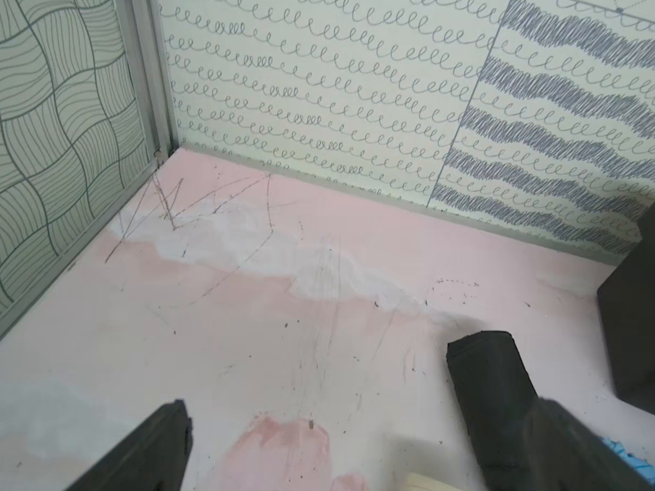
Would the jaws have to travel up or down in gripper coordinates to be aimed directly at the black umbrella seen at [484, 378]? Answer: down
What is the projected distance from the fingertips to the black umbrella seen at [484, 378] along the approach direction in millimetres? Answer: 150 millimeters
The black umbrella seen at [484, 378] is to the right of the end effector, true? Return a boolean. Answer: true
